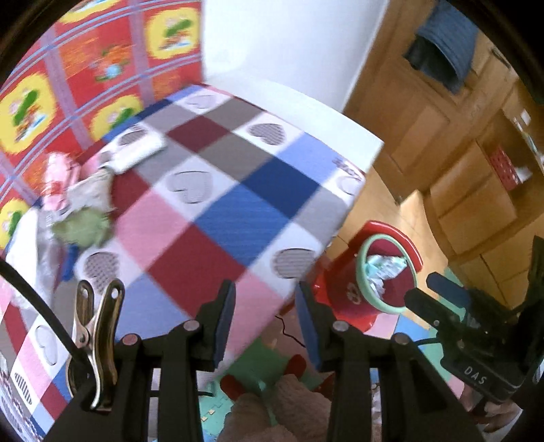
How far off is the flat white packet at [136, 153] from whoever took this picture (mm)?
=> approximately 232 mm
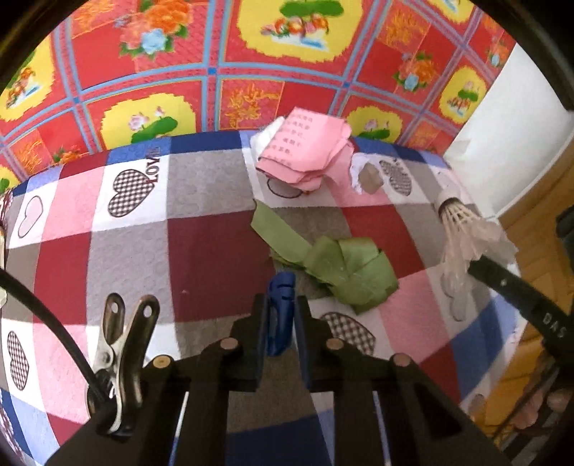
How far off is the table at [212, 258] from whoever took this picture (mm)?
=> approximately 150 mm
